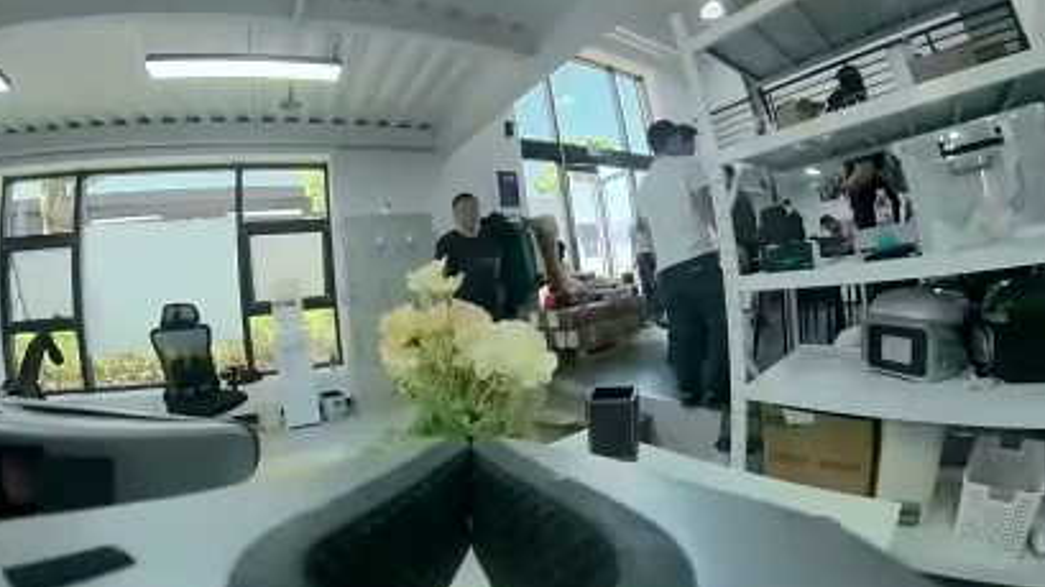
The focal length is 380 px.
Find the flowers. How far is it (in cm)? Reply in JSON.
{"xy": [463, 350], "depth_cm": 27.1}
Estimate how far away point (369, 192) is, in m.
3.765
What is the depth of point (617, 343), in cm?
333.3
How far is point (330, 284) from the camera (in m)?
3.799
